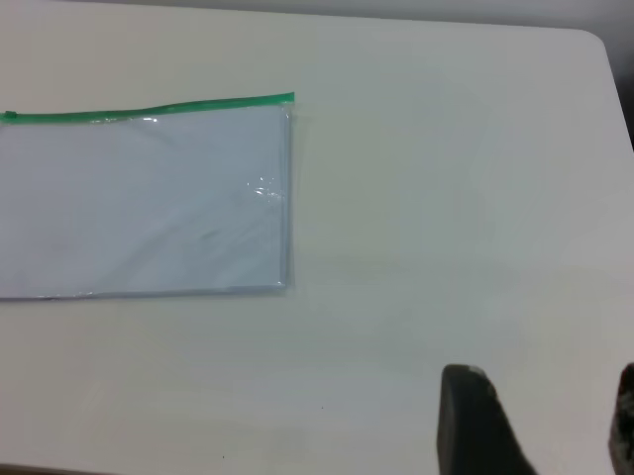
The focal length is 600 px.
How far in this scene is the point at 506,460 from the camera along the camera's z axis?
0.09 m

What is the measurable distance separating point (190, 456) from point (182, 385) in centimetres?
5.7

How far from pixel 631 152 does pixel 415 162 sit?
220 millimetres

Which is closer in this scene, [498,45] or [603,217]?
[603,217]

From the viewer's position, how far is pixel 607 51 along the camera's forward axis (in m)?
0.79

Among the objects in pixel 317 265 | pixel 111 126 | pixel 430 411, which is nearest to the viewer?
pixel 430 411

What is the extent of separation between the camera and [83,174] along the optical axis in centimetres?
61.3

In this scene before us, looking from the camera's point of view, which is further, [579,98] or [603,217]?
[579,98]

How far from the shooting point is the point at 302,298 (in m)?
0.53

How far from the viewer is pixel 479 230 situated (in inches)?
22.45

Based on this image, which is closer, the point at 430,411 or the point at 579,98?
the point at 430,411

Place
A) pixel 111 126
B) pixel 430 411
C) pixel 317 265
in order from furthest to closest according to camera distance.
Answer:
1. pixel 111 126
2. pixel 317 265
3. pixel 430 411

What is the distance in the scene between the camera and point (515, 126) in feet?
2.10

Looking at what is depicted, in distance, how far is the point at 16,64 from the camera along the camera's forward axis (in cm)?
70.2

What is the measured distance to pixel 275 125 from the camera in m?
0.65

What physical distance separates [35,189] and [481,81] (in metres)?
0.49

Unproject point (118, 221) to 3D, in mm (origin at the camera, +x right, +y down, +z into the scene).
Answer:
(-186, -21, 582)

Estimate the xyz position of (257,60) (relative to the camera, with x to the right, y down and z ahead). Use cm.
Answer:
(-6.3, -21.1, 70.1)

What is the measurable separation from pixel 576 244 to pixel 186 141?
1.306 ft

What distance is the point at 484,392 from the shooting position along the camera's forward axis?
111 millimetres

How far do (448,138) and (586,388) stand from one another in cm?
28.1

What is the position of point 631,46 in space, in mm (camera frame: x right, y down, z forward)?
(410, -253, 779)
